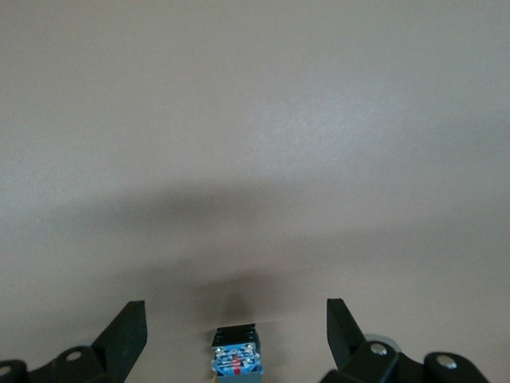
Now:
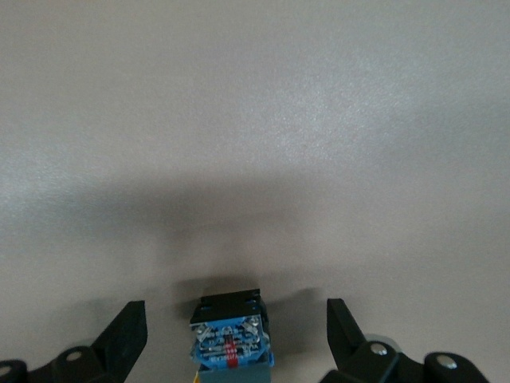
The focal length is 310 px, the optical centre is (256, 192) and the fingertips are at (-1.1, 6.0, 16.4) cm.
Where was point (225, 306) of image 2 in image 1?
[233, 335]
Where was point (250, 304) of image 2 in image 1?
[248, 334]
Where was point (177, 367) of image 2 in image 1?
[203, 373]
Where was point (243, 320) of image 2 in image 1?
[244, 345]
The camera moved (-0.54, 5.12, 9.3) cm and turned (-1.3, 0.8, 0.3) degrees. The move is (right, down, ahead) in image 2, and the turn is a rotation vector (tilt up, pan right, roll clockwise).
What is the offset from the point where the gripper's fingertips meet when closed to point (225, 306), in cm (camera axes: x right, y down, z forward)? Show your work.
In image 1: (233, 335)
Lens distortion: small
Without the rotation = (233, 335) rotated by (1.3, -0.8, -0.3) degrees = (230, 327)
Shift in y = 327 - 306 = 21 px
Pixels from centre = 327 - 192 = 135 px
Depth = (focal length * move down - pixels from centre * move ahead) / shift = (310 * 5.12 - 135 * 9.3) / 21 = (1587.2 - 1255.5) / 21 = 331.7 / 21 = 15.8 cm
Right of the camera = (x - centre x) * depth / focal length = (225 - 256) * 15.8 / 310 = -1.6 cm
Down from the camera = (y - centre y) * depth / focal length = (306 - 192) * 15.8 / 310 = 5.8 cm
Offset = (right, down, depth) - fingertips = (-1.6, 5.8, 15.8) - (-1.1, 6.0, 16.4) = (-0.5, -0.2, -0.6) cm
Would closing now pinch that exact spot? yes
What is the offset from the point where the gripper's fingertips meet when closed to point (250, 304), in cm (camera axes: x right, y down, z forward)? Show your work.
In image 1: (248, 334)
Lens distortion: small
Without the rotation = (248, 334) rotated by (1.3, -0.8, -0.3) degrees = (244, 326)
Shift in y = 326 - 304 = 22 px
Pixels from centre = 326 - 192 = 134 px
Depth = (focal length * move down - pixels from centre * move ahead) / shift = (310 * 5.12 - 134 * 9.3) / 22 = (1587.2 - 1246.2) / 22 = 341 / 22 = 15.5 cm
Right of the camera = (x - centre x) * depth / focal length = (250 - 256) * 15.5 / 310 = -0.3 cm
Down from the camera = (y - centre y) * depth / focal length = (304 - 192) * 15.5 / 310 = 5.6 cm
Offset = (right, down, depth) - fingertips = (-0.3, 5.6, 15.5) - (-1.1, 6.0, 16.4) = (0.8, -0.4, -0.9) cm
Would closing now pinch that exact spot? yes
